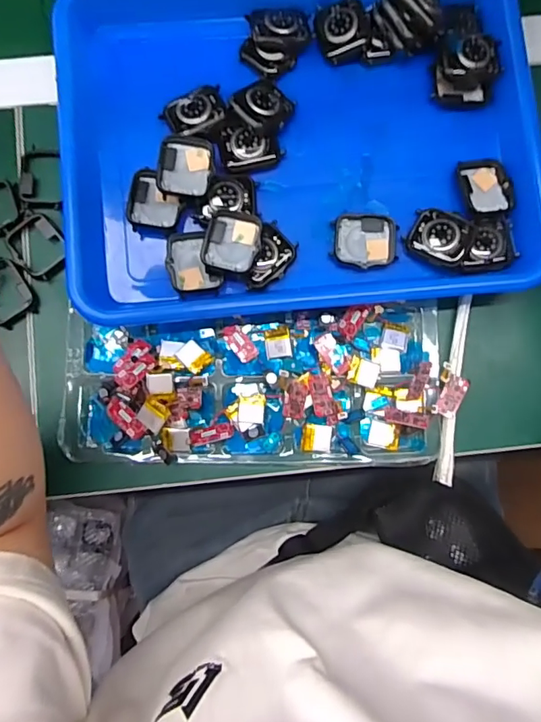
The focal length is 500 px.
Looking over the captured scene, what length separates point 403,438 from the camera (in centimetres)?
35.5

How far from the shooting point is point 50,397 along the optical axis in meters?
0.36

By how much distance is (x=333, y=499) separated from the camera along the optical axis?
0.55m

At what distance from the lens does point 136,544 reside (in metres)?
0.55

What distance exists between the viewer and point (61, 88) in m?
0.33

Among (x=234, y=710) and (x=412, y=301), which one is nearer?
(x=234, y=710)

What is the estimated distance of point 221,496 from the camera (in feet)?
1.70

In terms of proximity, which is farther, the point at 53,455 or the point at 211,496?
the point at 211,496

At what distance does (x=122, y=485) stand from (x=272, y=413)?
0.12 m

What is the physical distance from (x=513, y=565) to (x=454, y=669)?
220 mm

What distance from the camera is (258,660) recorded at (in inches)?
10.22

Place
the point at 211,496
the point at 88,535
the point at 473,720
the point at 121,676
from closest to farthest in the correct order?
the point at 473,720
the point at 121,676
the point at 211,496
the point at 88,535

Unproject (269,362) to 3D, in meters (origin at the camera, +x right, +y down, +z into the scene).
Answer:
(-0.001, 0.001, 0.354)

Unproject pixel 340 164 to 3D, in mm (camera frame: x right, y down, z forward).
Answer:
(51, -141, 360)

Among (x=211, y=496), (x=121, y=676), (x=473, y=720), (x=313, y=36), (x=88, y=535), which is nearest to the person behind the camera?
(x=473, y=720)

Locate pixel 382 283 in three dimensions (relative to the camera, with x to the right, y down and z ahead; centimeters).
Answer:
(8.0, -5.5, 35.6)

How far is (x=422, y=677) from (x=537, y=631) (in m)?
0.06

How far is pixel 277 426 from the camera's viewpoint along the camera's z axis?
35.5 centimetres

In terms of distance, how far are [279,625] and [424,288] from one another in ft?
0.78

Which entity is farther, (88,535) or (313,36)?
(88,535)

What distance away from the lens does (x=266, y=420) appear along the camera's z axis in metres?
0.35

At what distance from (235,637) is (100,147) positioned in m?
0.33

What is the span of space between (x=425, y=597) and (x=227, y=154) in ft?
1.04
